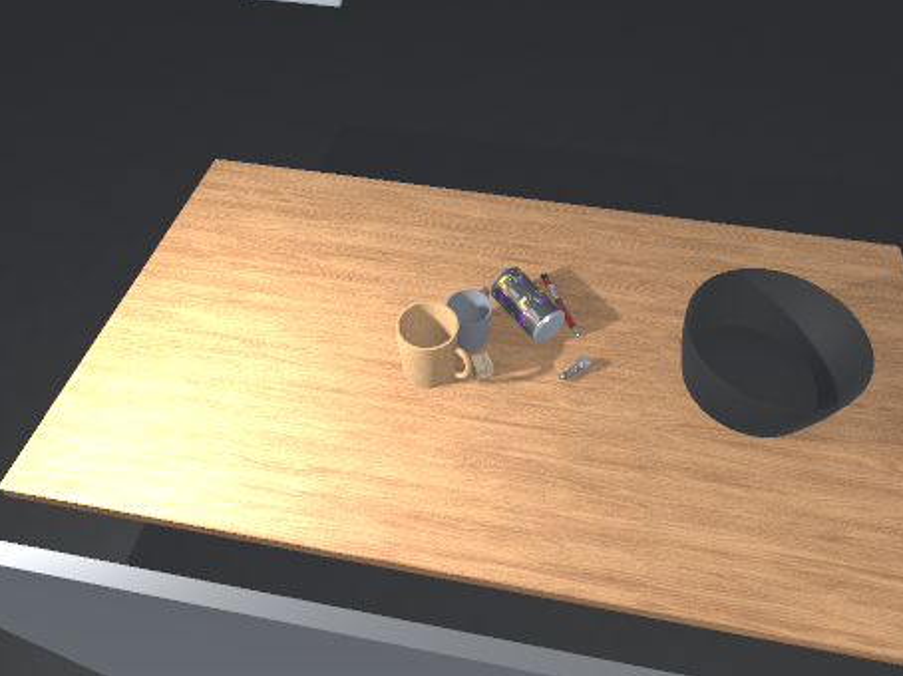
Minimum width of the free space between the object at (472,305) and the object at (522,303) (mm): 11
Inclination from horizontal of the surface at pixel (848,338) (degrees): 80
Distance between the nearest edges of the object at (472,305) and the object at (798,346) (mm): 285
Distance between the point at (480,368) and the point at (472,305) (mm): 115
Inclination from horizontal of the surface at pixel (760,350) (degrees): 0
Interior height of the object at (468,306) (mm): 73
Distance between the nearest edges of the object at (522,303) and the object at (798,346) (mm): 179
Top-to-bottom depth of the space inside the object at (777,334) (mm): 113
